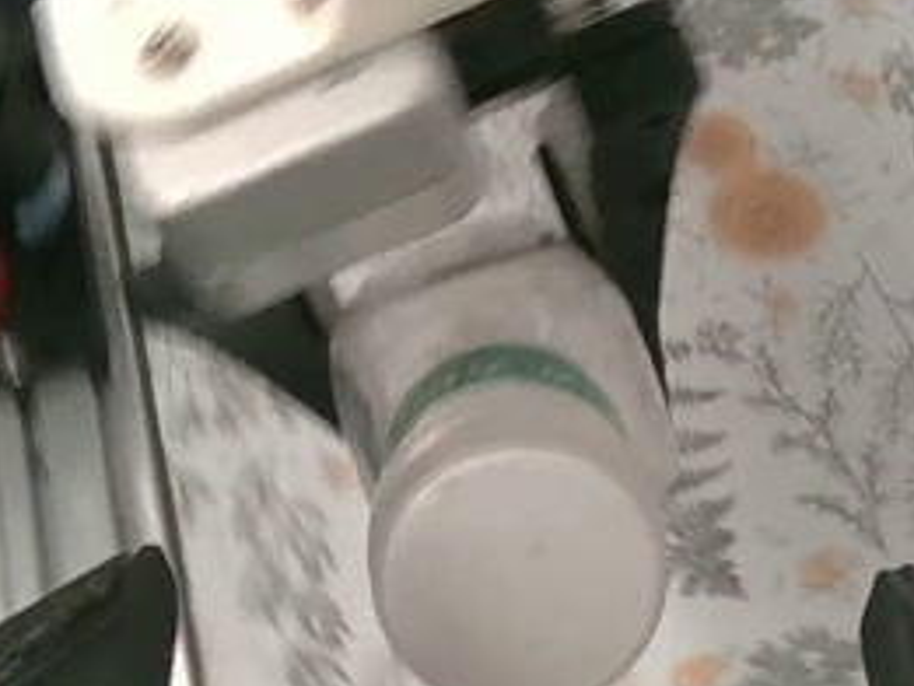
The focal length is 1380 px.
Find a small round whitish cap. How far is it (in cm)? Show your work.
Pixel: (513, 516)
Edges: (369, 562), (662, 538)
Apparent size = √((662 - 369)² + (562 - 538)²) = 294 px
True size ≈ 3.9 cm
Distance from the camera = focal length × true size / apparent size = 1380 × 3.9 / 294 = 18.3 cm
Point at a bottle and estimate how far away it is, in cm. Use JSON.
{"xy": [506, 421], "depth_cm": 18.8}
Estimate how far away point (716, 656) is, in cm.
47.2
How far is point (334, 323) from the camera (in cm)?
26.5
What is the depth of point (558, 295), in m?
0.255
